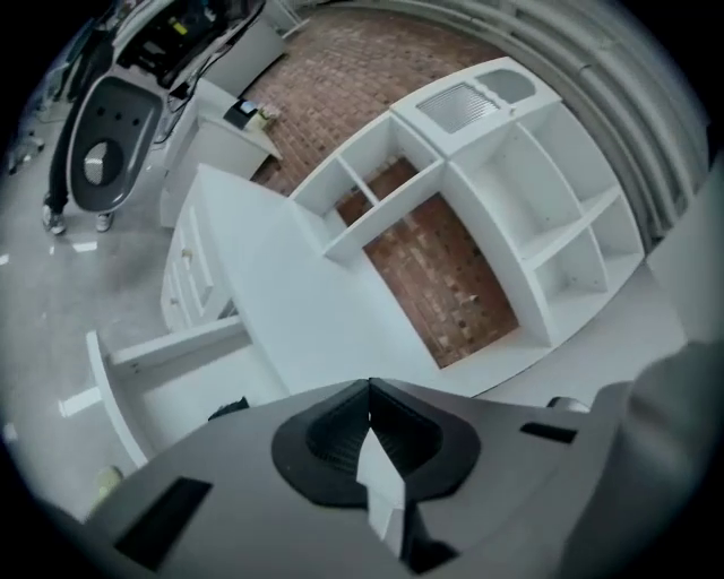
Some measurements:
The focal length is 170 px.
What's the distance from my viewpoint to pixel column 385, row 223? In meters, please. Answer: About 0.627 metres.
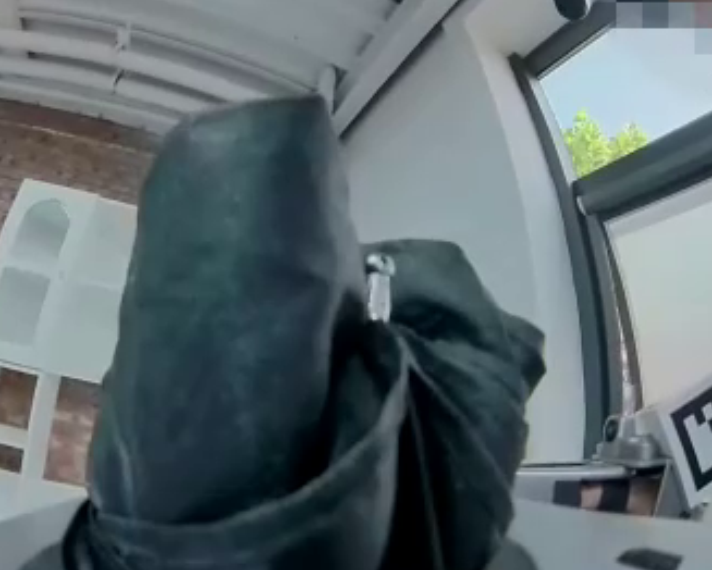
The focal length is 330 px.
What's the distance from my viewpoint to pixel column 105, row 109? In meters, please. Answer: About 1.188 metres.
